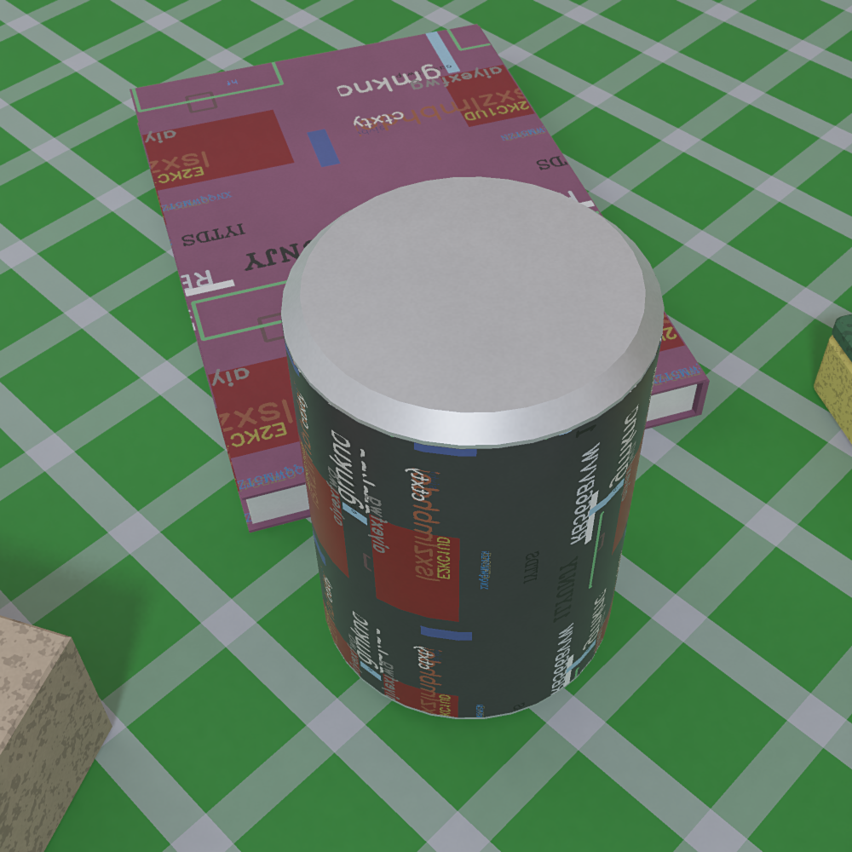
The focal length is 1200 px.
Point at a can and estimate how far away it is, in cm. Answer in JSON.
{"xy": [470, 434], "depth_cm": 21.0}
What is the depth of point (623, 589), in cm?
31.5
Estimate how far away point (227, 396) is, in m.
0.340
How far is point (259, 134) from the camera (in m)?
0.421
